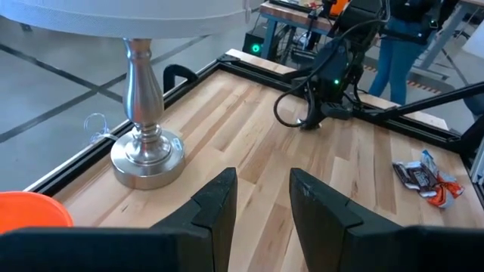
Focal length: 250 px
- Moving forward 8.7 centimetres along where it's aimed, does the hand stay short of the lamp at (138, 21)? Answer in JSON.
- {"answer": true}
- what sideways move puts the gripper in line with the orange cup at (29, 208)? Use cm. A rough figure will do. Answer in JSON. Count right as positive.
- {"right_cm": -25}
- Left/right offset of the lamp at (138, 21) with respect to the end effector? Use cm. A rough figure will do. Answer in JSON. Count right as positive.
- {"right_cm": -10}
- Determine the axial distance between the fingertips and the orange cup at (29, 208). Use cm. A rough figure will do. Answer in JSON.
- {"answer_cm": 13}
